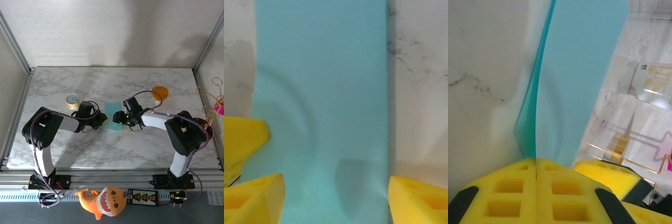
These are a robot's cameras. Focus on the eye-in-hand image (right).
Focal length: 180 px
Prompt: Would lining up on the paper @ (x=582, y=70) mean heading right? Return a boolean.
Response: true

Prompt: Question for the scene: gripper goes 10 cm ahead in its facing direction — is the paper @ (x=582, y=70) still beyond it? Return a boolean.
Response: false

